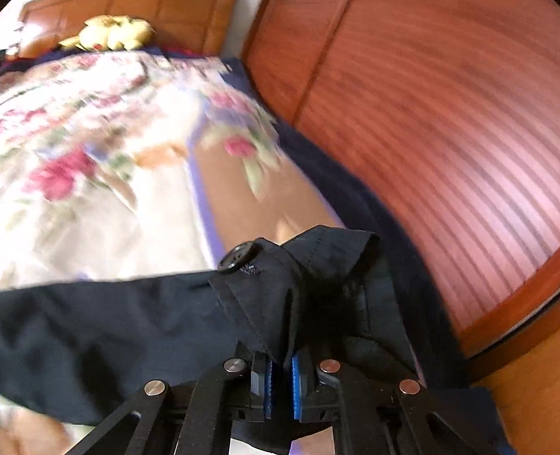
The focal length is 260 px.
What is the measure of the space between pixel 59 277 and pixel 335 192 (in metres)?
0.356

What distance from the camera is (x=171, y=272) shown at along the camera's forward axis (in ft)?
0.790

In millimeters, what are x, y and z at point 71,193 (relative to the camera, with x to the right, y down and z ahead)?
(-289, -55, 277)

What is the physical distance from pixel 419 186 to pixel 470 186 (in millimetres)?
98

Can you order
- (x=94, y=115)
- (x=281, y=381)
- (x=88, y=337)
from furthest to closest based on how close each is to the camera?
(x=94, y=115), (x=88, y=337), (x=281, y=381)

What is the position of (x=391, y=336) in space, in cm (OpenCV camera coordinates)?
(5.0, 4.8, 10.2)

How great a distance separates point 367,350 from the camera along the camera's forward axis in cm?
9.7

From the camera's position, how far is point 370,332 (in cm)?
10.4

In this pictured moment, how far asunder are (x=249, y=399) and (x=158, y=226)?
0.254 m

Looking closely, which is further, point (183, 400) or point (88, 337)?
point (88, 337)

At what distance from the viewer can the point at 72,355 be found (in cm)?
14.1

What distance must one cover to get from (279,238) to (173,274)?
0.116 m

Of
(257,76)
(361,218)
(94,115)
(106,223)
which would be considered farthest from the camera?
(257,76)

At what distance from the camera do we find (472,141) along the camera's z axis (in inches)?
11.71

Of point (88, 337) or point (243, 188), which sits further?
point (243, 188)

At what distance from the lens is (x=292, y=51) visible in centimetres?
75.0

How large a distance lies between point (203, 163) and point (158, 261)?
163 mm

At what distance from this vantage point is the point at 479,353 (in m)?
0.250

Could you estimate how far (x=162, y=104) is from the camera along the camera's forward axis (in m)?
0.517

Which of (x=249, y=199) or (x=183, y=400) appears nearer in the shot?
(x=183, y=400)

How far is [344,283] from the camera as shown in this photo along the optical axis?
11.7 centimetres

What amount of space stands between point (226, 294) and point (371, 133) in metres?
0.482

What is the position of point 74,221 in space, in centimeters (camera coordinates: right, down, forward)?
(-25.2, -1.5, 25.0)
